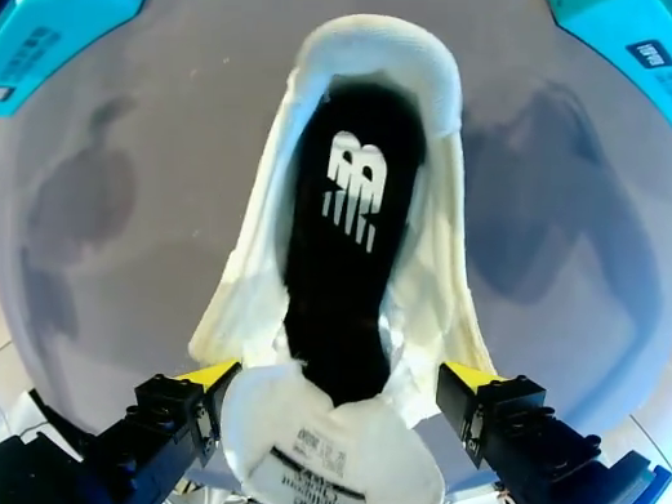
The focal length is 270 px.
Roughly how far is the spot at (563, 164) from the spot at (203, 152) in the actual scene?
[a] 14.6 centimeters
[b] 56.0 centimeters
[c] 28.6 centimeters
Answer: c
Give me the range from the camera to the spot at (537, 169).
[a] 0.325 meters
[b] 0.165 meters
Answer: b
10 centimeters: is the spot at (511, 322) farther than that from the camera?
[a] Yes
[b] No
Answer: a
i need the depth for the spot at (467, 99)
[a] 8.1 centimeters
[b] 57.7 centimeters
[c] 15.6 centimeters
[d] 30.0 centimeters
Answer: c
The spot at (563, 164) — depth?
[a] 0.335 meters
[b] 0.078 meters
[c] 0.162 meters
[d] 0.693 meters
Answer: c
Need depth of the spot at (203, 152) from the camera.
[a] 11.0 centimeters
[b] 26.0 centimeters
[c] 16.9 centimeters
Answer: c
